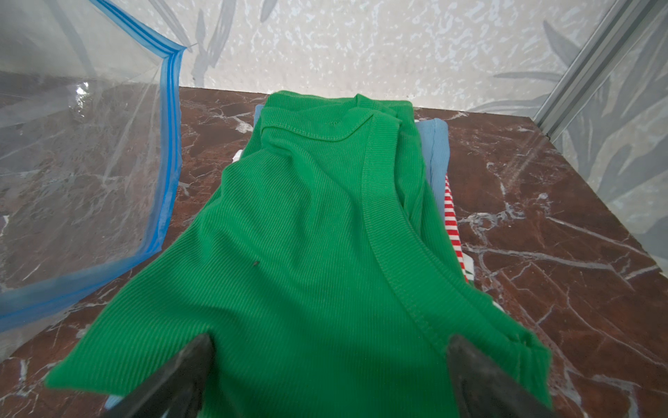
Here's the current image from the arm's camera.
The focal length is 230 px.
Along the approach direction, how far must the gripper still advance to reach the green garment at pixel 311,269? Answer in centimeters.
roughly 4.5 cm
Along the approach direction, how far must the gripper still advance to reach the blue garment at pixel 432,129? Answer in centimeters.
roughly 19.2 cm
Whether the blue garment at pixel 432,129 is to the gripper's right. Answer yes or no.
yes
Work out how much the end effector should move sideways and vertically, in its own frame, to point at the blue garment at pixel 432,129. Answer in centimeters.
right: 10.9 cm, up: 4.9 cm
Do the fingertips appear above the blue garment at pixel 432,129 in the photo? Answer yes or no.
no
